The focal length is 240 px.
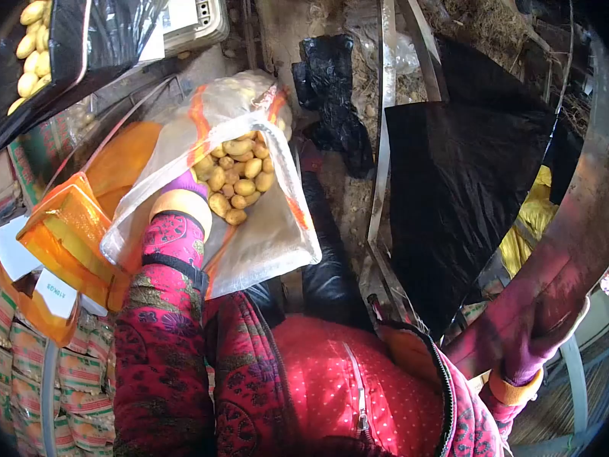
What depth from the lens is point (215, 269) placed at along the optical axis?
39.1cm

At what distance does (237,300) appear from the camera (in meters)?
0.362

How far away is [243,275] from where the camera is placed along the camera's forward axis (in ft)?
1.116

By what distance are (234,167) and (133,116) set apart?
537 millimetres

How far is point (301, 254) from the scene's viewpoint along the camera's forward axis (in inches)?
11.78

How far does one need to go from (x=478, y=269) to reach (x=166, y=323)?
451 millimetres

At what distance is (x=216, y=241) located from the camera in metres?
0.498

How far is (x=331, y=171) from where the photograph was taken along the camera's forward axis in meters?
0.925

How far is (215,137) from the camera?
0.681ft

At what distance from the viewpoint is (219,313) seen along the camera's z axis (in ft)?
1.249

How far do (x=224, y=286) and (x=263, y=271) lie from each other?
0.080 m

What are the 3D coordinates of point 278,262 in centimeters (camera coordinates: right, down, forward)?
(-3.5, 4.6, 31.4)

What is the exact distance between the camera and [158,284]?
0.231m

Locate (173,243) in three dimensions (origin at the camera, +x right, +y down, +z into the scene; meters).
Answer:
(-0.173, 0.019, 0.276)

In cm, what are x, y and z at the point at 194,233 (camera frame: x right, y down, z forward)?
(-15.8, 0.7, 31.1)

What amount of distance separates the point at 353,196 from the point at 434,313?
71.1 centimetres
